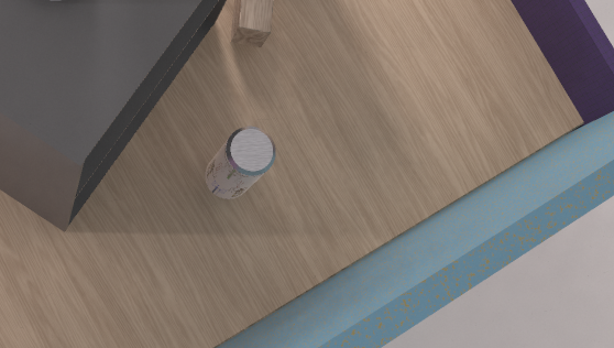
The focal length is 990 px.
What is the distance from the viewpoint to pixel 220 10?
1.138 m

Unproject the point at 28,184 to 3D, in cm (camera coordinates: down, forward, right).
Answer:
(1.0, 96.4, -27.1)

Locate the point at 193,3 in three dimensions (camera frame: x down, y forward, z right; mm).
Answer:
(-143, 836, -96)

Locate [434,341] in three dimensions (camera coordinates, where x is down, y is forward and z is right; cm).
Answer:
(35.3, 208.1, 26.7)

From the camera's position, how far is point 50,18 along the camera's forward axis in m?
0.800

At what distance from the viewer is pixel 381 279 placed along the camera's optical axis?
2.568 ft

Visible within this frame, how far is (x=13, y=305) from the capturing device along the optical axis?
1.055 meters

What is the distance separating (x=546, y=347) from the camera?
2.148m

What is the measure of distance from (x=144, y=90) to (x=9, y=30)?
203mm

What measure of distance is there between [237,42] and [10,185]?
323 millimetres

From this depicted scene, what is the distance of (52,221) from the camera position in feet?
3.517

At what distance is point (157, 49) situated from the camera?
81.9 centimetres

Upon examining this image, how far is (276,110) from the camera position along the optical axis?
1.183 metres

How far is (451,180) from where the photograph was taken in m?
1.226
